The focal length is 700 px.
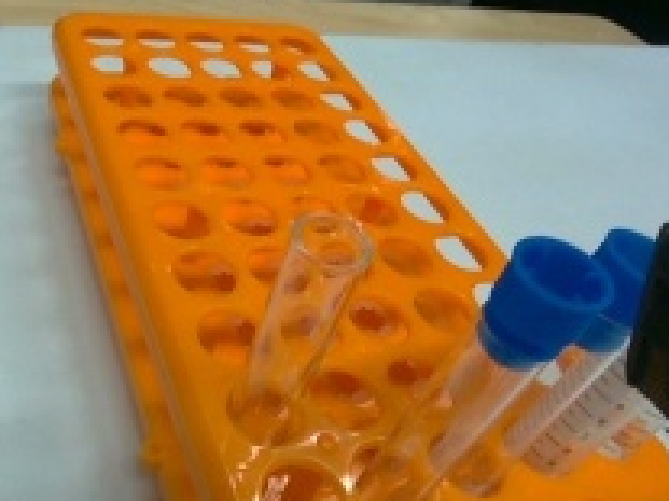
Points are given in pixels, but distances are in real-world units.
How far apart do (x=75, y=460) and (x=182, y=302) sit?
2.24 inches

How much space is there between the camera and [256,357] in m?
0.16

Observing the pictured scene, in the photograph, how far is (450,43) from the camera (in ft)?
1.67

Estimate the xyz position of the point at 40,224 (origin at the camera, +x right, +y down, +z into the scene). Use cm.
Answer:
(-11.0, -0.9, 25.0)

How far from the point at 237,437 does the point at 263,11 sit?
0.41 metres

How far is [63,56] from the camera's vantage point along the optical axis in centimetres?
25.4

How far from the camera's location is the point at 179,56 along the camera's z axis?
27.9 cm

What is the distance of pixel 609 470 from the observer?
0.19m

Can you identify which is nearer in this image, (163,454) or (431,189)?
(163,454)

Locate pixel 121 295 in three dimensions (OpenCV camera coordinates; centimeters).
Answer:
(-6.5, 1.4, 20.8)

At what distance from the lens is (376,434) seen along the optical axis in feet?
0.56

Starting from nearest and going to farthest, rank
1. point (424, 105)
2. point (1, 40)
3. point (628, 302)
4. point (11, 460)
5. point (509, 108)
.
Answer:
point (628, 302) < point (11, 460) < point (1, 40) < point (424, 105) < point (509, 108)

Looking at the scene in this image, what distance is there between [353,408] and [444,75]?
325 millimetres

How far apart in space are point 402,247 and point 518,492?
85mm

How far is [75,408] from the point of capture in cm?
20.2

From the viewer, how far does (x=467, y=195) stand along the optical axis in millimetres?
364

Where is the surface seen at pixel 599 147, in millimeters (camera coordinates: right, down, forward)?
(158, -64, 455)

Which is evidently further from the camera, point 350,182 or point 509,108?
point 509,108

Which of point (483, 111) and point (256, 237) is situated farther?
point (483, 111)

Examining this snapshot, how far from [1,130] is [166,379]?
0.17 meters

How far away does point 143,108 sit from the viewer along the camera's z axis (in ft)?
0.80

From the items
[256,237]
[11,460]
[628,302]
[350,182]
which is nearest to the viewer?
[628,302]

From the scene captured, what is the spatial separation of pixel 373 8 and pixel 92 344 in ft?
1.41
